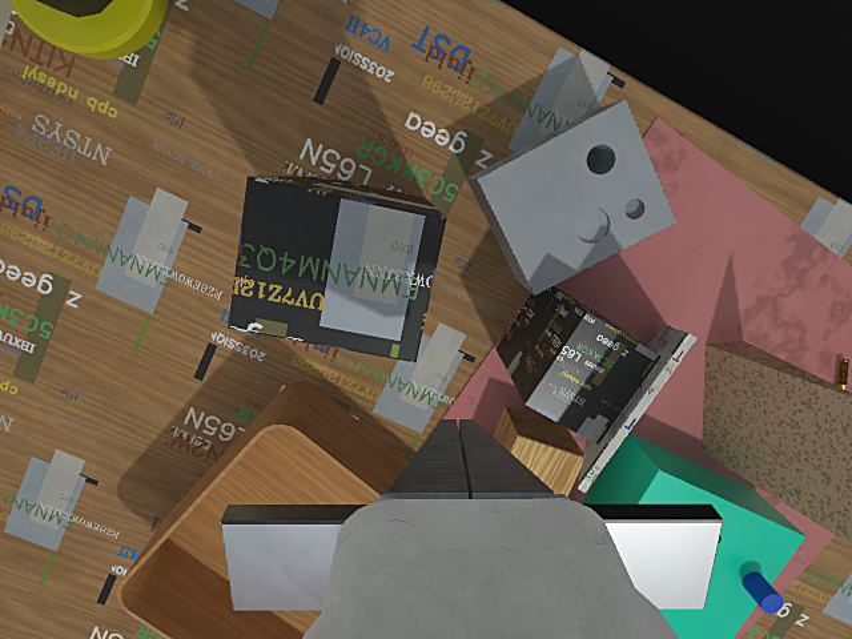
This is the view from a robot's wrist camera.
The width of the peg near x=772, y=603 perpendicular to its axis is 0.6 in.
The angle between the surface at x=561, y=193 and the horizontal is 0 degrees.
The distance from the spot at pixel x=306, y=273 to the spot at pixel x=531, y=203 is 7.0 in.
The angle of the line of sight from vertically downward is 14 degrees.
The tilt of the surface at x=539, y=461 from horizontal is 0 degrees.
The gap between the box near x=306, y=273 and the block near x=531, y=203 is 1.2 in.
